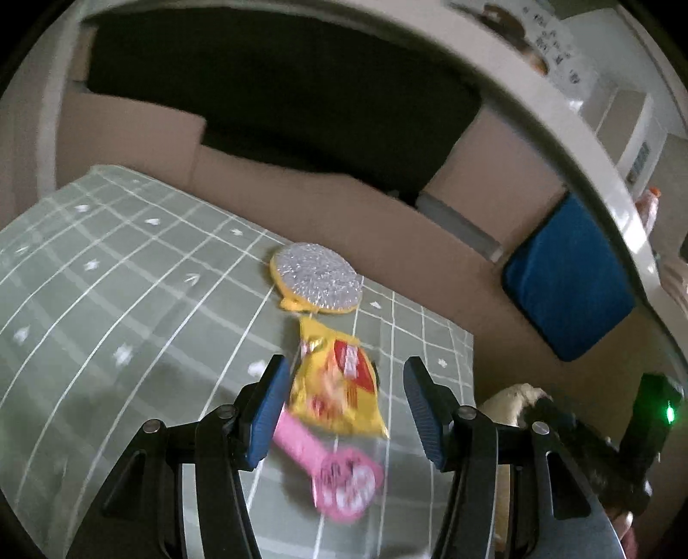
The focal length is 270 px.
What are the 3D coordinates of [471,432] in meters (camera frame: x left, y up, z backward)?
(-0.037, -0.041, -0.063)

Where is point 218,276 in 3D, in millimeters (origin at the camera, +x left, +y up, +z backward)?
(121, 13, -232)

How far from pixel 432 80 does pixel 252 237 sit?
0.894 ft

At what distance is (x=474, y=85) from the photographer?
0.201 metres

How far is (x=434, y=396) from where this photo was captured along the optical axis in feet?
0.280

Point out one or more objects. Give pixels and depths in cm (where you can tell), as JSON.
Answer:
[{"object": "yellow snack wrapper", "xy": [340, 387], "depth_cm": 19.0}, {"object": "pink wrapper", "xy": [331, 473], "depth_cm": 13.6}, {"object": "bench", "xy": [107, 278]}]

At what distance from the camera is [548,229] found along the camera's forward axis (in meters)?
0.269

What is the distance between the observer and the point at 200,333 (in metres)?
0.182

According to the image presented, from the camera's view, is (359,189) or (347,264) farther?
(347,264)

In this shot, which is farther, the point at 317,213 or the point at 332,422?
the point at 317,213

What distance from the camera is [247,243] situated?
0.946 feet

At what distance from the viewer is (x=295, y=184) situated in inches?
11.68

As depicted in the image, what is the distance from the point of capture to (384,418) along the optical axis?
207 mm

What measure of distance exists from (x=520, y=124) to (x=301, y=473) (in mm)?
399

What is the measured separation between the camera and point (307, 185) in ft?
0.972

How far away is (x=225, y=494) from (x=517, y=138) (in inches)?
14.47

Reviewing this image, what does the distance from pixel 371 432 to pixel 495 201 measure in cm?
28.7

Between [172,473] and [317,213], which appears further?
[317,213]
